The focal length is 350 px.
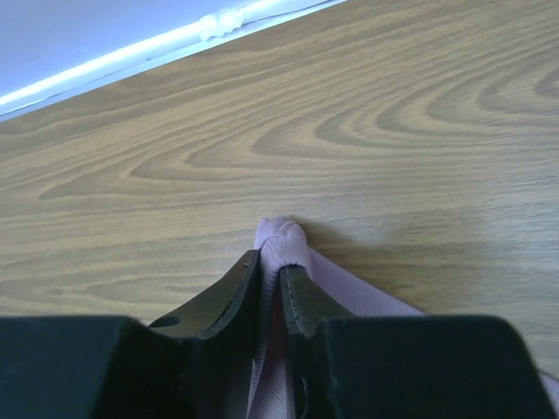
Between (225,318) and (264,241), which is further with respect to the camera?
(264,241)

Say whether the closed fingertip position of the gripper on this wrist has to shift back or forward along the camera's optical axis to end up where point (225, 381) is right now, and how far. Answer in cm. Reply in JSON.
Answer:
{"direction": "back", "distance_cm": 8.1}

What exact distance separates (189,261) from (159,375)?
0.525 ft

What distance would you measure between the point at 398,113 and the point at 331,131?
0.031m

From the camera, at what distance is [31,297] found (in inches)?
10.21

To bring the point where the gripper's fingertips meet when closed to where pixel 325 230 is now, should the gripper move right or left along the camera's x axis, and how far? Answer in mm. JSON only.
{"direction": "right", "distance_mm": 26}

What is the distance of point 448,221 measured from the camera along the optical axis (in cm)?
14.2

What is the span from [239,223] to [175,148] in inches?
2.53

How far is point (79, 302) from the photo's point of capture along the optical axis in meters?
0.236

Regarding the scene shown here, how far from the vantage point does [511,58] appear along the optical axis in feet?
0.446

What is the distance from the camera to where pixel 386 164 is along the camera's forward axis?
15.4 centimetres

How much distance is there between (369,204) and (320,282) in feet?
0.136

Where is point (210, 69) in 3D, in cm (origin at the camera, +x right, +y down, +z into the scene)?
(-4.1, -8.3, 20.0)

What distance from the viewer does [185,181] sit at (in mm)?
202

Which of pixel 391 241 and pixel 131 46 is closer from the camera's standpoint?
pixel 391 241

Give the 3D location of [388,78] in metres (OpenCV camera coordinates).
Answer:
(0.049, -0.061, 0.156)

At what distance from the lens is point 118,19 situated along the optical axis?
202 mm

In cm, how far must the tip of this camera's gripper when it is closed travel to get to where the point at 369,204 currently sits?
5.1

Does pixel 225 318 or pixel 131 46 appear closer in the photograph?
pixel 225 318

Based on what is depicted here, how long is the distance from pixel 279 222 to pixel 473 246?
85 mm

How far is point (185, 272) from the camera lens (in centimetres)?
19.8

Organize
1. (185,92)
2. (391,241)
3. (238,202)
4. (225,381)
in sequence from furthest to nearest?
1. (185,92)
2. (238,202)
3. (391,241)
4. (225,381)

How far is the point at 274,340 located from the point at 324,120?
0.104m

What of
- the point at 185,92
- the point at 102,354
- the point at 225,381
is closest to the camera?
the point at 102,354

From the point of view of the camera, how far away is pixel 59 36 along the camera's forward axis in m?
0.213

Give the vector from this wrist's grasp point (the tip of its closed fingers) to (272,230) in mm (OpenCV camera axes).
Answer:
(1, -10, 15)

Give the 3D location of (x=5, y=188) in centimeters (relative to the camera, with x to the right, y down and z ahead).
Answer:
(-22.8, -1.9, 28.3)
